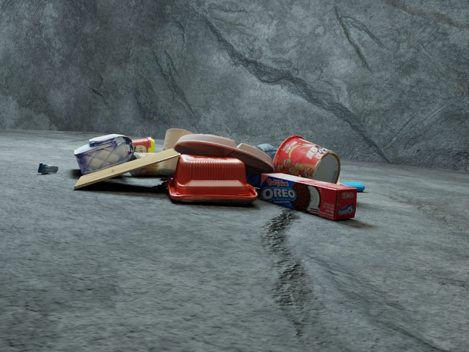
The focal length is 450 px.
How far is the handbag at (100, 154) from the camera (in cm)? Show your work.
Edges: (76, 159), (132, 142)
Physical span parallel to the image plane ≈ 14.3 cm
Span in pixels = √((132 - 76)² + (159 - 142)²) = 59 px
Depth = focal length × physical span / span in pixels = 450 × 14.3 / 59 = 109.1 cm
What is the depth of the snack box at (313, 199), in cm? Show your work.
Edges: (259, 187), (356, 206)
Physical span parallel to the image plane ≈ 18.5 cm
Span in pixels = √((356 - 259)² + (206 - 187)²) = 99 px
Depth = focal length × physical span / span in pixels = 450 × 18.5 / 99 = 84.1 cm
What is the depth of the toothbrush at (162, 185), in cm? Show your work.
Edges: (153, 192), (170, 178)
Physical span parallel to the image plane ≈ 4.7 cm
Span in pixels = √((170 - 153)² + (192 - 178)²) = 22 px
Depth = focal length × physical span / span in pixels = 450 × 4.7 / 22 = 96.1 cm
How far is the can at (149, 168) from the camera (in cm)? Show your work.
Edges: (129, 172), (159, 172)
Physical span parallel to the image plane ≈ 7.4 cm
Span in pixels = 159 - 129 = 30 px
Depth = focal length × physical span / span in pixels = 450 × 7.4 / 30 = 111.0 cm
